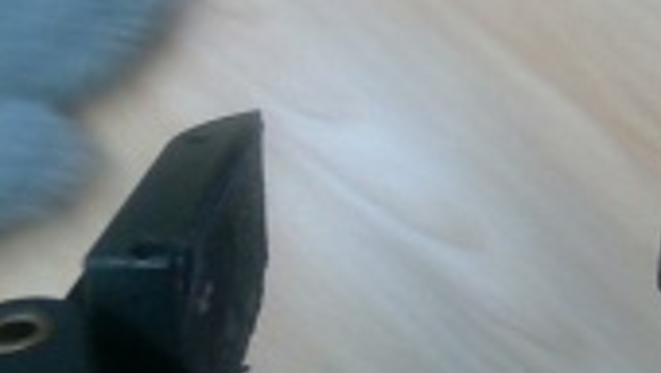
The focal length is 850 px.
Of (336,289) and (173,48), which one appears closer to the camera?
(336,289)

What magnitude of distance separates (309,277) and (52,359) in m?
0.147

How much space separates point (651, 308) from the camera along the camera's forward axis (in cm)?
20.8

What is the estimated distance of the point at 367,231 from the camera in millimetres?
218

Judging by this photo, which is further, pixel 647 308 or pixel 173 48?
pixel 173 48

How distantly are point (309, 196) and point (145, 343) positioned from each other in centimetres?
15.0

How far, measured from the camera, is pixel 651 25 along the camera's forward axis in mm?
249

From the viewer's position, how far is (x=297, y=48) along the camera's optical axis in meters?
0.244

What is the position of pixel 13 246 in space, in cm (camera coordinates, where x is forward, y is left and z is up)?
(21.5, 7.8, -1.5)

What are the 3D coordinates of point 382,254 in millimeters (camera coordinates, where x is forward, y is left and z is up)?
(215, -14, -17)

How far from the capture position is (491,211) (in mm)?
220

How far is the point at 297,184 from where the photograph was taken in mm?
223

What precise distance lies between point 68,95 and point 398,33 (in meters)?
0.094

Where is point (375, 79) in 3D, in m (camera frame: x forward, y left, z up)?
(0.239, -0.013, 0.031)

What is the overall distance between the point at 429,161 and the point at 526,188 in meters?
0.027

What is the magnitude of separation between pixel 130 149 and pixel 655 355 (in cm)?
14.3

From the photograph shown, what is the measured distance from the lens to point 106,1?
0.734ft

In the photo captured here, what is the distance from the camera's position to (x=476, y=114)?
0.234 meters

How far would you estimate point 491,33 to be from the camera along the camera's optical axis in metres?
0.247
